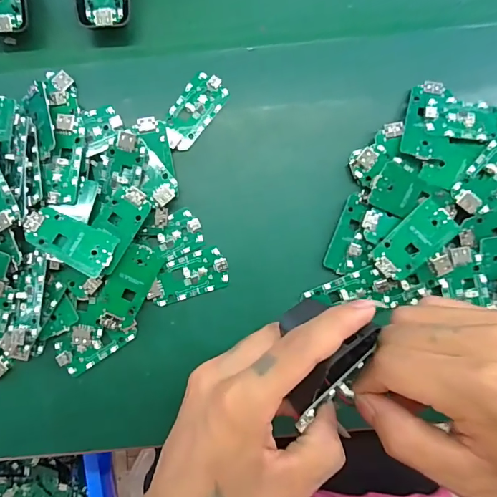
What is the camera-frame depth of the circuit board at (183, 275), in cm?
30.6
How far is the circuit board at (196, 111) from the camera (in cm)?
31.6
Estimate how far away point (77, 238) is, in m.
0.28
